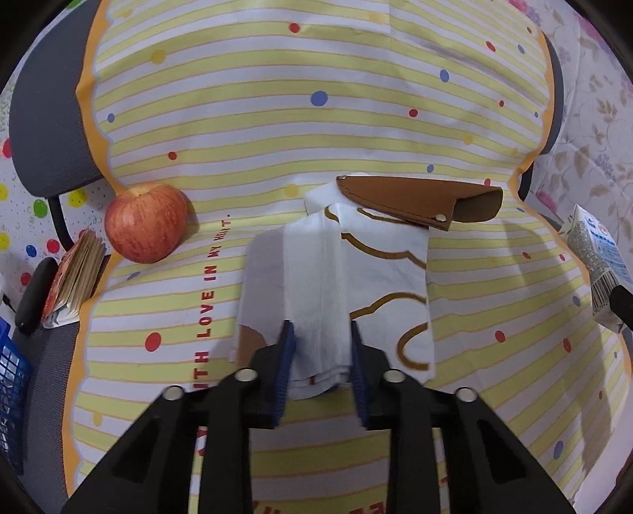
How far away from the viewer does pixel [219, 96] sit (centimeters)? 14.6 centimeters.
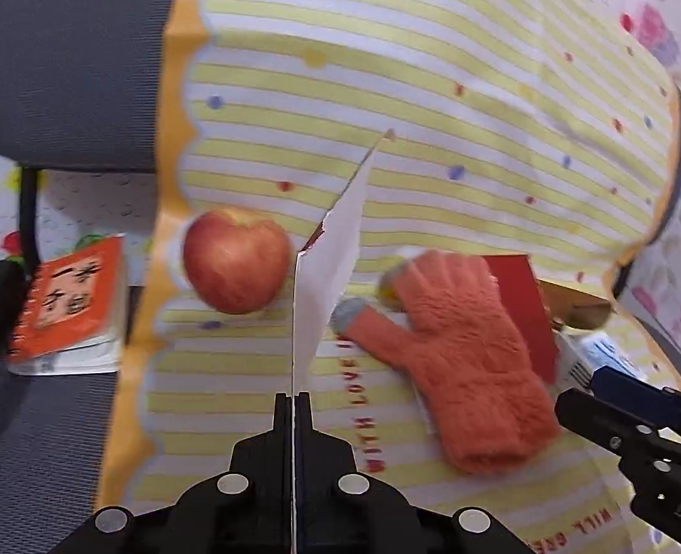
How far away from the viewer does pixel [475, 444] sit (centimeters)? 16.6 centimeters.
